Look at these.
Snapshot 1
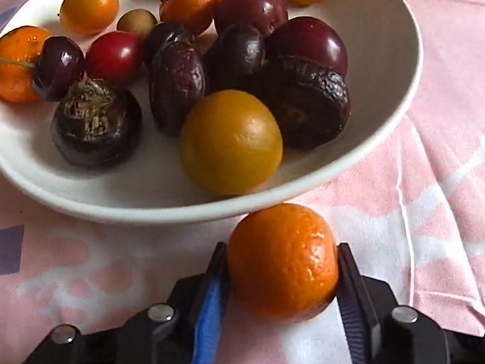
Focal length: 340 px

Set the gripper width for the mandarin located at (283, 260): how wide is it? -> 3.4 cm
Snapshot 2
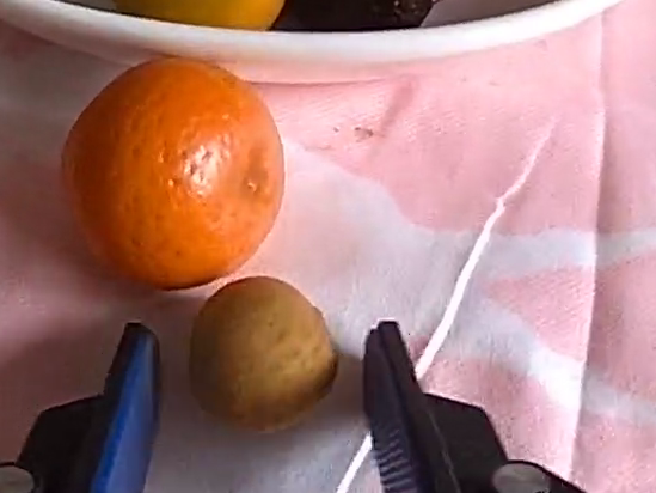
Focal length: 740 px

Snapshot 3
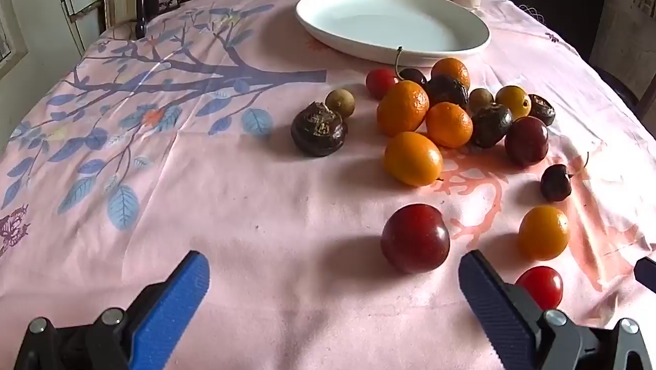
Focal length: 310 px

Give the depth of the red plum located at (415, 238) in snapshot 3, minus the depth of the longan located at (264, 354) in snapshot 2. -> 3.8 cm
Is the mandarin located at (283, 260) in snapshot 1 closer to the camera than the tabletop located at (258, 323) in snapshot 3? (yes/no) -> yes
